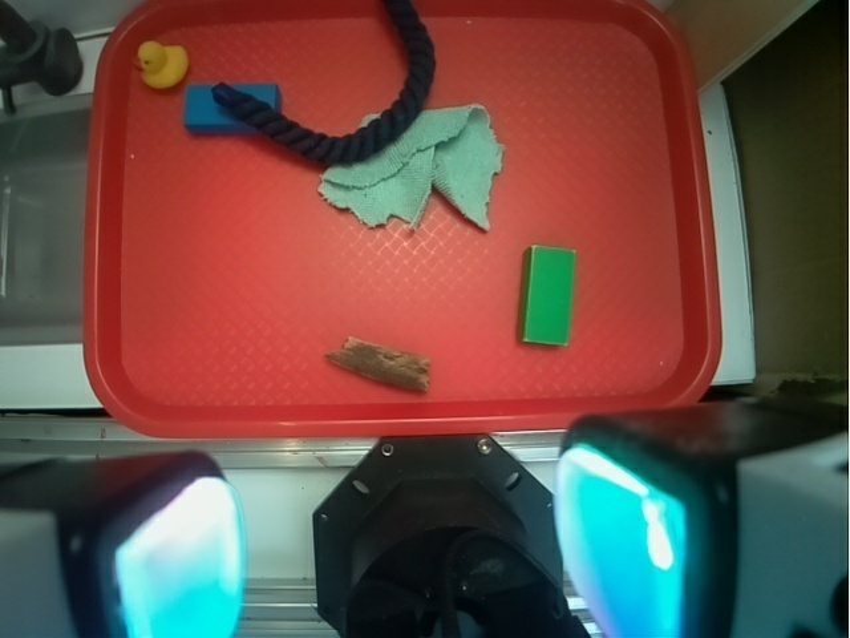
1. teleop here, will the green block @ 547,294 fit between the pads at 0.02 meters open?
no
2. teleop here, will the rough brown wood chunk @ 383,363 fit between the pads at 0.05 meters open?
yes
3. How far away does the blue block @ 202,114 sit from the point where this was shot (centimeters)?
Depth: 27.7 centimeters.
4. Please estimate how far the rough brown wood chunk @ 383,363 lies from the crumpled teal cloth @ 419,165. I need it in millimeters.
It's about 129 millimeters.
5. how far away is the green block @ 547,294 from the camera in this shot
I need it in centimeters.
Its depth is about 27.9 centimeters.
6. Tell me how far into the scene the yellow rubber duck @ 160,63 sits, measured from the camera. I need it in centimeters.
That's 27.1 centimeters.
